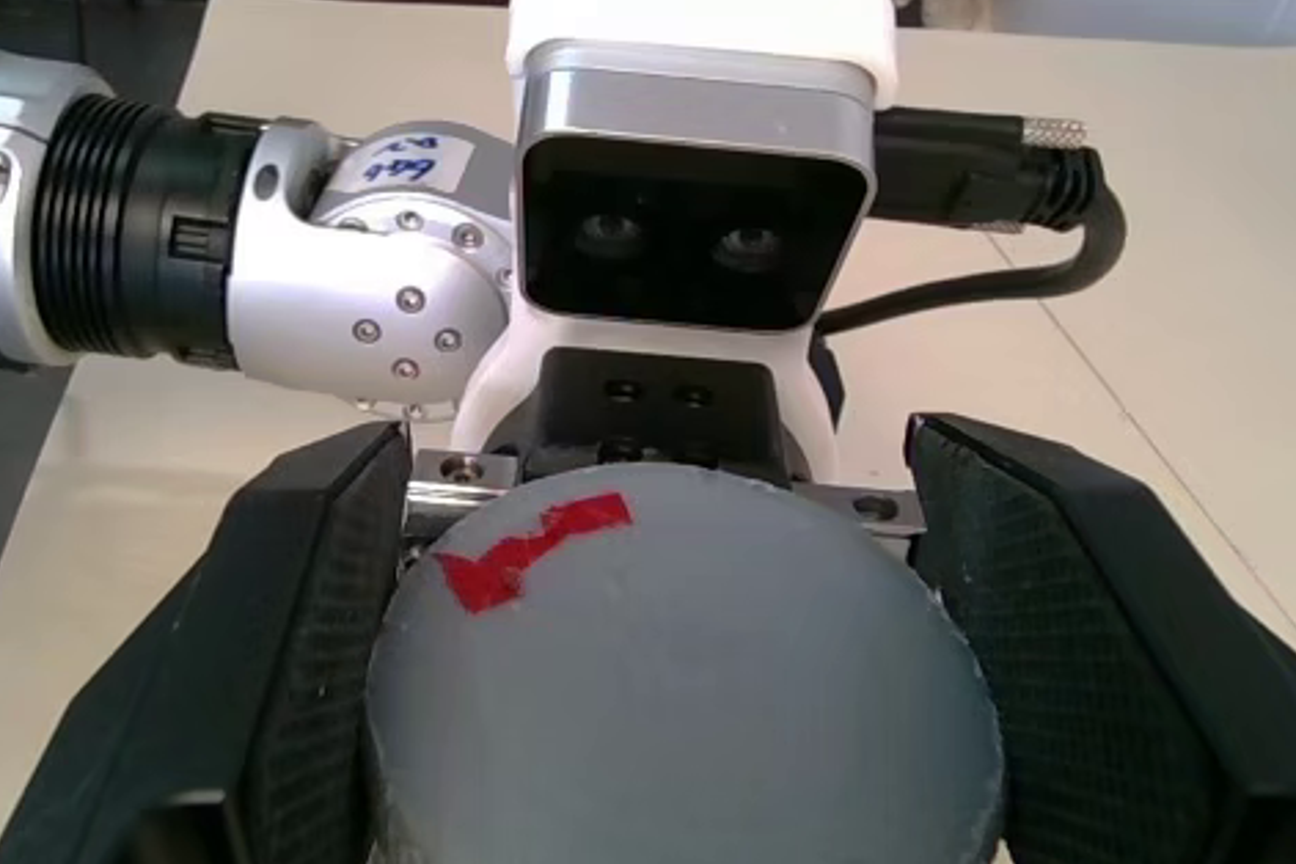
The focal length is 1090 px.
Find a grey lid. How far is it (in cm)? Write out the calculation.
Pixel: (697, 766)
Endpoints: (372, 730), (994, 730)
Span in the image = 994 - 372 = 622 px
True span ≈ 4.4 cm
Distance = focal length × true span / span in the image = 1090 × 4.4 / 622 = 7.7 cm
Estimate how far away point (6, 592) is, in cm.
32.1
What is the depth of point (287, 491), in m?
0.08
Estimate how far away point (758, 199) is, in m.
0.13
